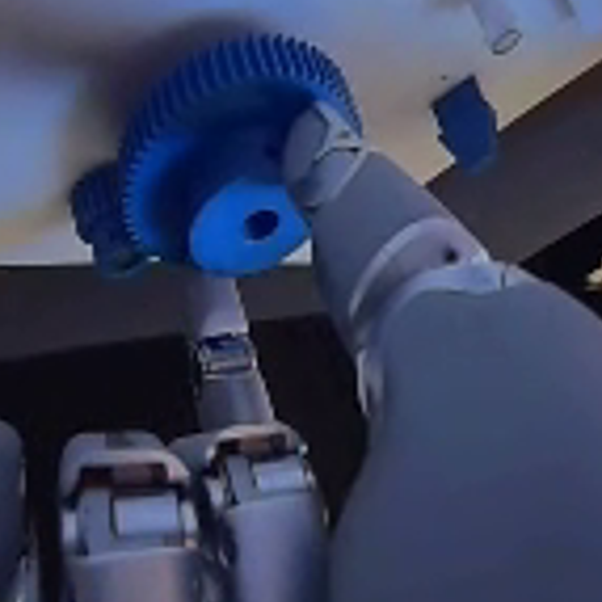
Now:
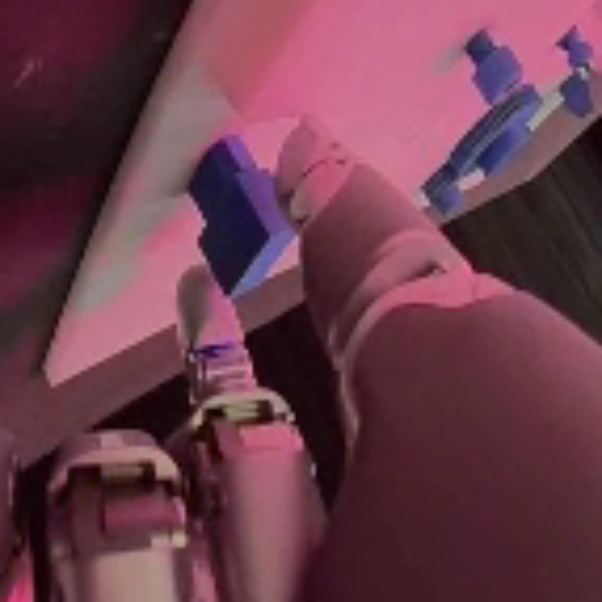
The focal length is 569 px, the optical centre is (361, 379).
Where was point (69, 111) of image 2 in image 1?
moved
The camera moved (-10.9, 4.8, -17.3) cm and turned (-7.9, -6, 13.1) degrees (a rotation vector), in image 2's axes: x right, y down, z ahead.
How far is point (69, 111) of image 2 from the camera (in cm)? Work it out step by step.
Match in image 1: it moved, so can't triangulate
Depth by eye ~ 9.0 cm
